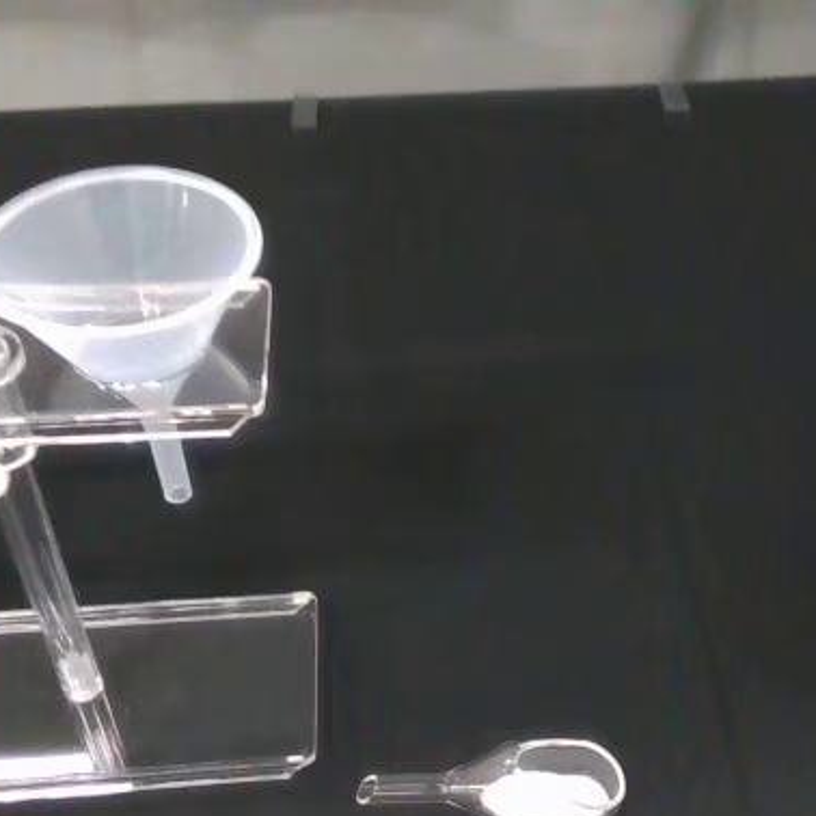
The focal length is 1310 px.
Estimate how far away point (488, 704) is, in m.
0.567
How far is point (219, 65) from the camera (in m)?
1.268
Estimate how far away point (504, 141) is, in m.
0.922
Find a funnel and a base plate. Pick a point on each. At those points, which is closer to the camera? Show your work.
Funnel: at (124, 268), depth ≈ 44.9 cm
Base plate: at (219, 687), depth ≈ 57.3 cm
Depths: 44.9 < 57.3
Answer: funnel
